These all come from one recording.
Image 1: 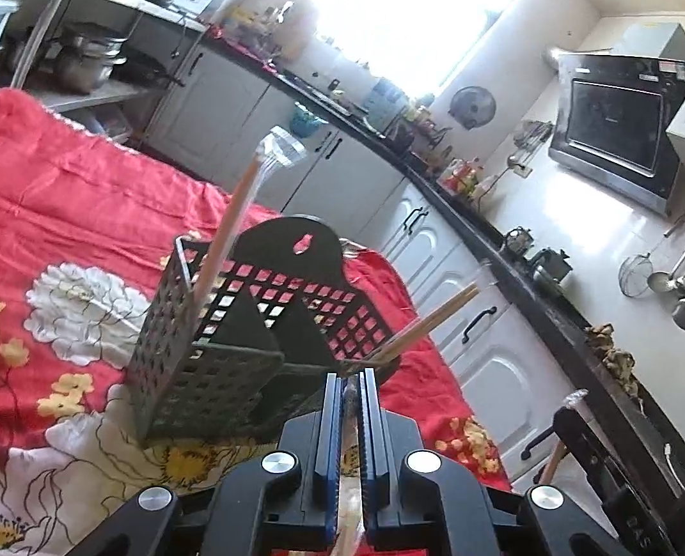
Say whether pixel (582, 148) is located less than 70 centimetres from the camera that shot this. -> no
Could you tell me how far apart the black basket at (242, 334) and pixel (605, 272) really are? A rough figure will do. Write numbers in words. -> one hundred forty-nine centimetres
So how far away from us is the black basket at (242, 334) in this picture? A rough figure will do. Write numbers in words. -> twenty-five centimetres
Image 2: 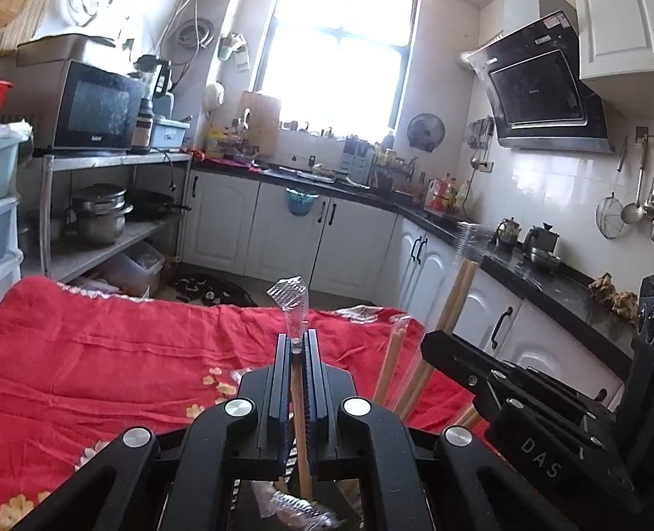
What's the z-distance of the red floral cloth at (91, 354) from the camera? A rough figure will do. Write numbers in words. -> thirty-three centimetres
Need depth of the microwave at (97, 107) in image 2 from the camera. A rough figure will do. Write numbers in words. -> seventy-one centimetres
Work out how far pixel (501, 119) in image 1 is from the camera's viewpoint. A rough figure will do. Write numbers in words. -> two hundred thirty-three centimetres
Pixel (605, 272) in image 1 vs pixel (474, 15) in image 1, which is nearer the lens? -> pixel (605, 272) in image 1
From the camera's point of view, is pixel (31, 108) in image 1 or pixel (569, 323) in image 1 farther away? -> pixel (569, 323) in image 1
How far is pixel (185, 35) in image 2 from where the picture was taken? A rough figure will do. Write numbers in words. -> one hundred fifty-two centimetres
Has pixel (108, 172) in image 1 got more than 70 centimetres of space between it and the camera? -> no
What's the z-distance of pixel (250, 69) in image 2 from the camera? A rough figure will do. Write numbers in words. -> two hundred three centimetres
